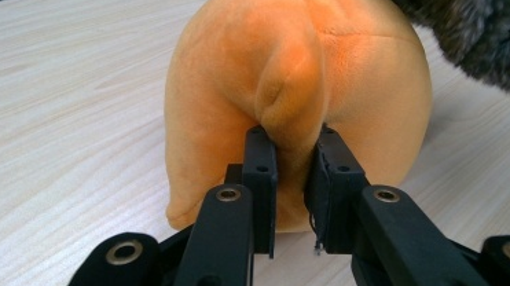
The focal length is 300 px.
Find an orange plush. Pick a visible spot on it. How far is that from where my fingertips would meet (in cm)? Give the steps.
Where the fingertips would meet: at (289, 154), depth: about 11.4 cm
Orange plush: at (298, 57), depth: about 7.9 cm
Ahead = object depth - fingertip depth = 7.9 - 11.4 = -3.5 cm
Right of the fingertips: about 0.0 cm
Down from the fingertips: about -2.8 cm
Straight-line distance = sqrt(ahead^2 + right^2 + down^2) = sqrt((-3.5)^2 + 0.0^2 + (-2.8)^2) = 4.5 cm
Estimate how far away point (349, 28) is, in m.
0.107
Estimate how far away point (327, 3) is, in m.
0.106
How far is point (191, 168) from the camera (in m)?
0.114
